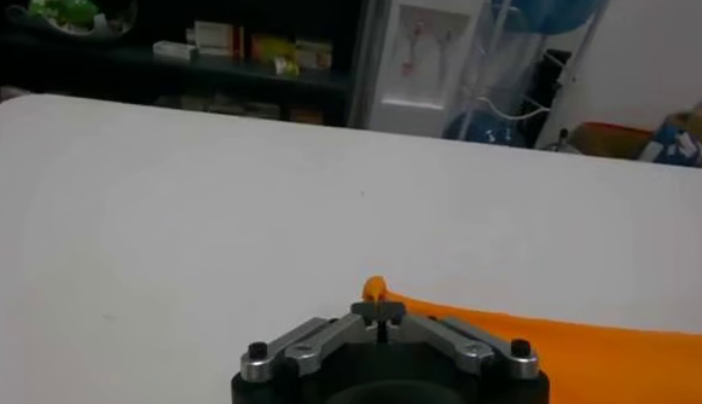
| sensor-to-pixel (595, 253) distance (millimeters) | 331 |
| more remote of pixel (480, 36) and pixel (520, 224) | pixel (480, 36) |
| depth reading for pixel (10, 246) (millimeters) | 245 |
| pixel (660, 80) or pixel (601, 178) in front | pixel (601, 178) |
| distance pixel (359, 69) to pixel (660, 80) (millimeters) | 1452 |
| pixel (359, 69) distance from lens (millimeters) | 1556 |
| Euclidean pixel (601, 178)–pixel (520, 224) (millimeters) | 172 |
